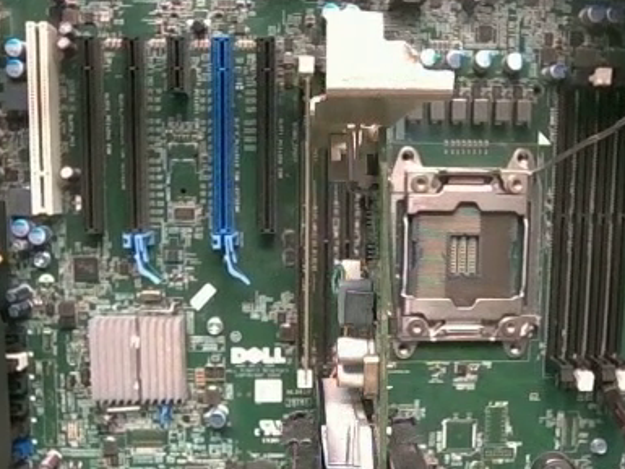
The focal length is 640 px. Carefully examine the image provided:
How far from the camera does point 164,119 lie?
11.92 inches

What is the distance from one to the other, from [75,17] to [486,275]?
229 mm

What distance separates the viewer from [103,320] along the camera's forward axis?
0.985 feet

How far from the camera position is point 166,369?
0.304 metres

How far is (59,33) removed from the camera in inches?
11.59

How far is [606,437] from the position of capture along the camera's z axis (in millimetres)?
324

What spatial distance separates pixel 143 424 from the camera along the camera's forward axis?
1.026 feet

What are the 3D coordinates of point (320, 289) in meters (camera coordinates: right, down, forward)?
(0.004, 0.027, 0.306)

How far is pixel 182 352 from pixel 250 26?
0.518 feet

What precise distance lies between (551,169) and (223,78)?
0.536 feet

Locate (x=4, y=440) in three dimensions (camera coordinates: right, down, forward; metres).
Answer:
(-0.138, 0.092, 0.281)

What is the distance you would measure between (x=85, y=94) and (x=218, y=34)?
67 mm

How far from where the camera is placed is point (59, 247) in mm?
305

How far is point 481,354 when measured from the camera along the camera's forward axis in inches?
12.50

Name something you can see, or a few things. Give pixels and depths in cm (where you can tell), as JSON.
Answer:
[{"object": "gpu", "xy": [344, 278]}, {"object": "CPU socket", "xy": [465, 237], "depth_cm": 31.0}]
